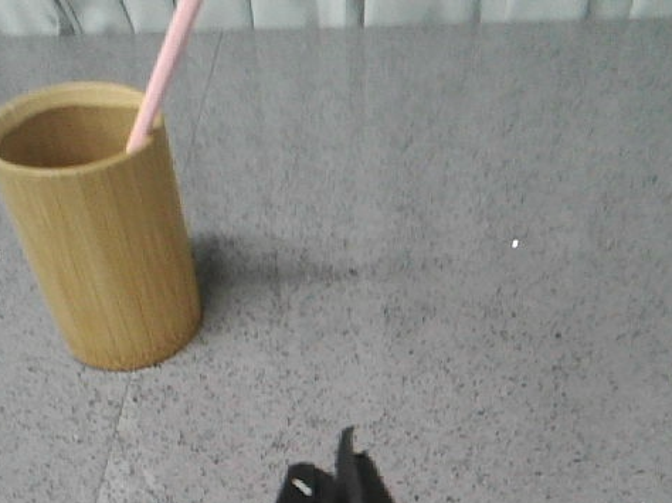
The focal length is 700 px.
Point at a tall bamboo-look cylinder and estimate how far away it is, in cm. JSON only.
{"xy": [95, 225], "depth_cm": 31.2}
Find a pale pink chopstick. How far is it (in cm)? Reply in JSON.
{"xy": [166, 72], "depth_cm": 28.6}
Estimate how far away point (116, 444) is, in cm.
35.3
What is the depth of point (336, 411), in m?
0.36
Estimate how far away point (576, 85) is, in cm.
59.0
